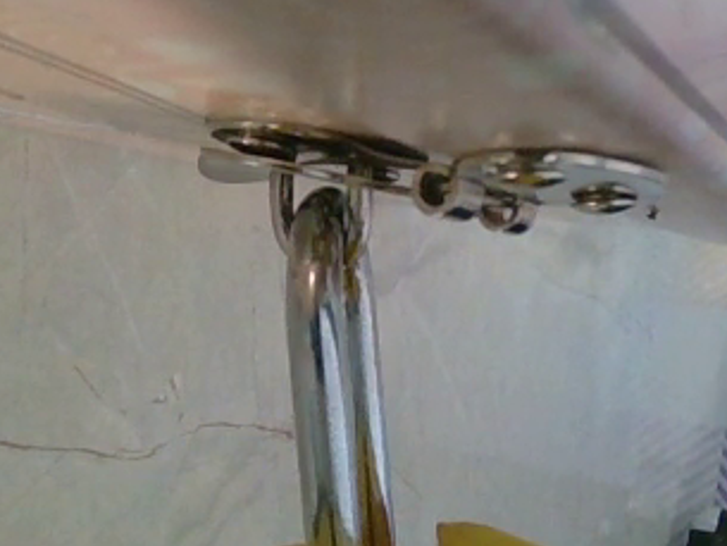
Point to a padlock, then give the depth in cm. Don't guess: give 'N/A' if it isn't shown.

[334, 509], 7.5 centimetres

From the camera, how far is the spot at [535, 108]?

About 7.0 centimetres from the camera.

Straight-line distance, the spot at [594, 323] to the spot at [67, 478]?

About 23.4 centimetres, straight-line.

